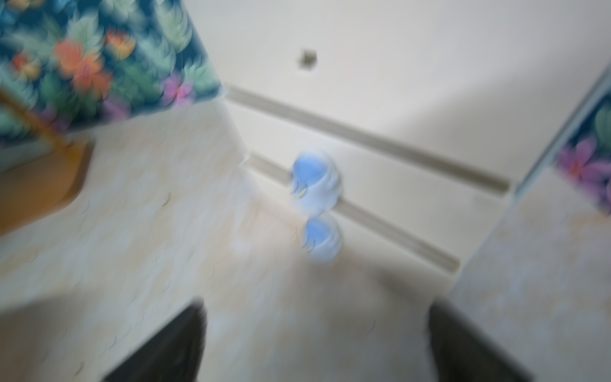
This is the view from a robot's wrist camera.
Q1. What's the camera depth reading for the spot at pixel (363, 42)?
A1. 74mm.

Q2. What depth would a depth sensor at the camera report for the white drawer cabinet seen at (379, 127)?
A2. 91mm.

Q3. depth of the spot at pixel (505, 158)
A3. 70mm.

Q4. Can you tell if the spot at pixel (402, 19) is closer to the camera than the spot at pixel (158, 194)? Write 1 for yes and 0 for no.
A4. 1

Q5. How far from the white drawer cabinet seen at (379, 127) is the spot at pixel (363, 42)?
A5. 29mm.

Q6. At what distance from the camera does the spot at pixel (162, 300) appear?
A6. 189mm.

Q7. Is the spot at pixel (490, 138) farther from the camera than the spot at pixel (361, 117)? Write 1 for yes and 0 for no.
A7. 0

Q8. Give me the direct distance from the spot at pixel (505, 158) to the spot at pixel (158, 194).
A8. 307mm.

